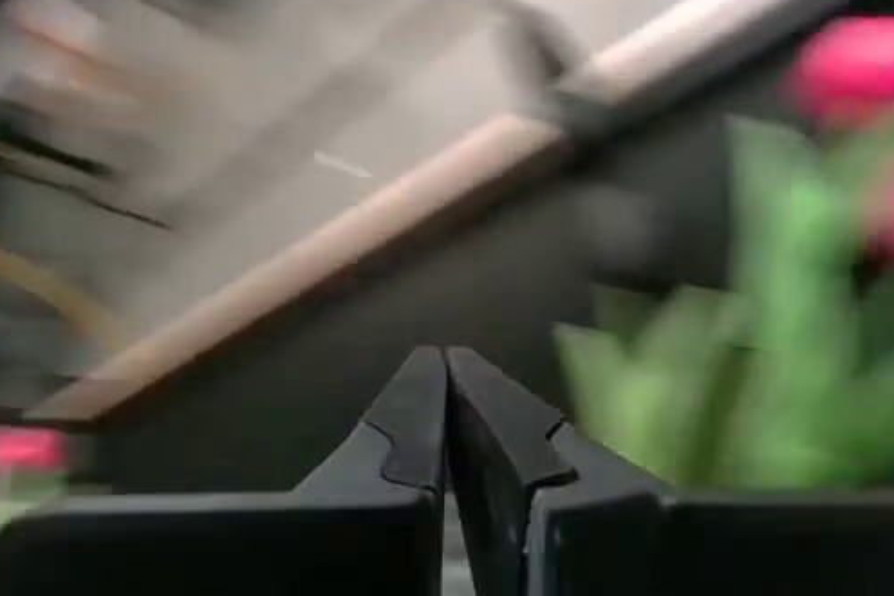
How far ahead of the fingertips is the red tulip seen at x=882, y=62, measured along the gripper's pointing direction, in inches?
5.7 inches
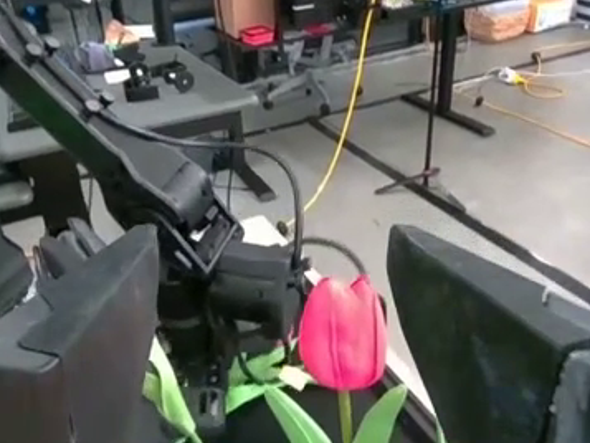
How far ahead of the fingertips is the red tulip, measured along the gripper's pointing direction, in inches?
3.1 inches
